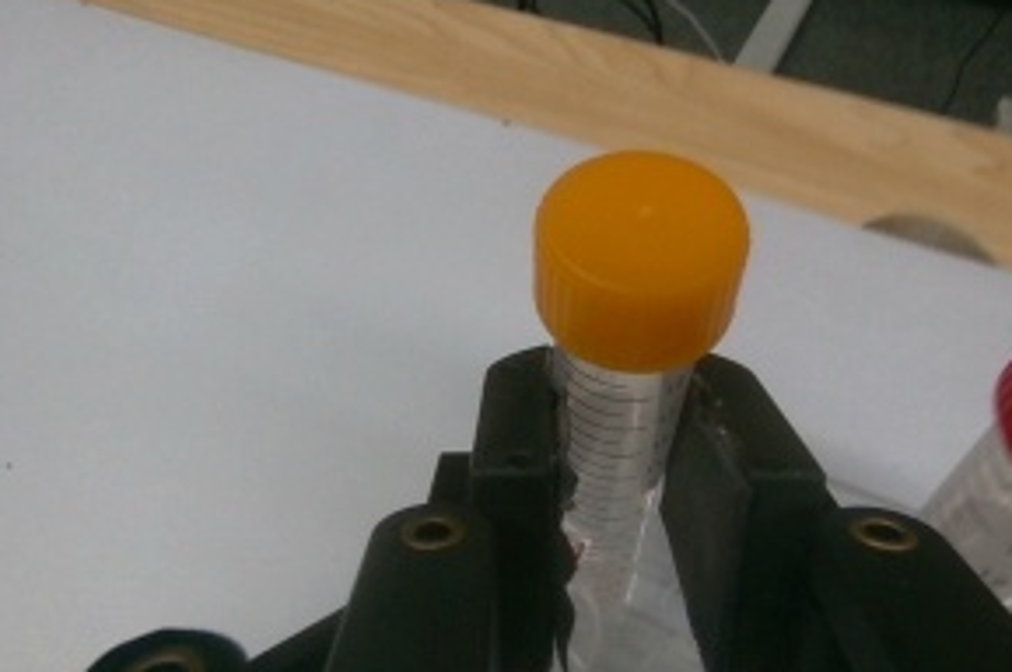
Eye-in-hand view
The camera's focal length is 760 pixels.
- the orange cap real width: 1.6 cm
